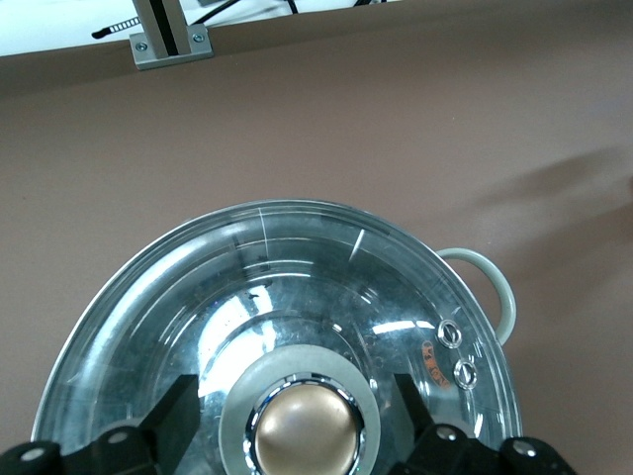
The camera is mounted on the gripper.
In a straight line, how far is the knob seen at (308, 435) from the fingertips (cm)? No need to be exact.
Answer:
3
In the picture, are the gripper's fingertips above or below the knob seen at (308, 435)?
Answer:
above
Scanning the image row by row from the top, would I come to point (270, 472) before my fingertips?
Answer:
no
